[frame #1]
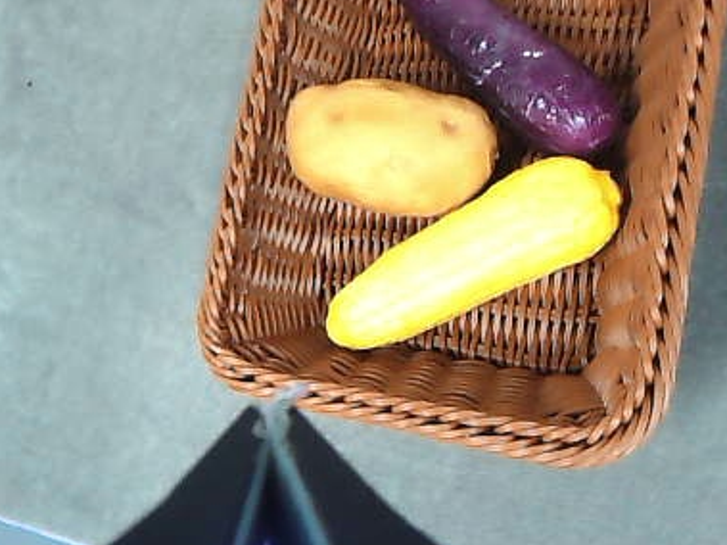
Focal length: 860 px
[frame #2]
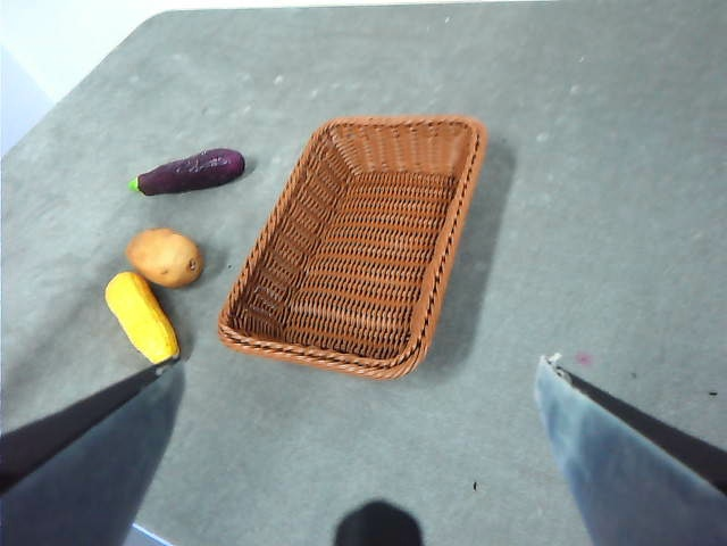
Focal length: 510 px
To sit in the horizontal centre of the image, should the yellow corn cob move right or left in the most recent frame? right
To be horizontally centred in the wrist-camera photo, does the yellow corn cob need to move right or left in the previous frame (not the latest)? left
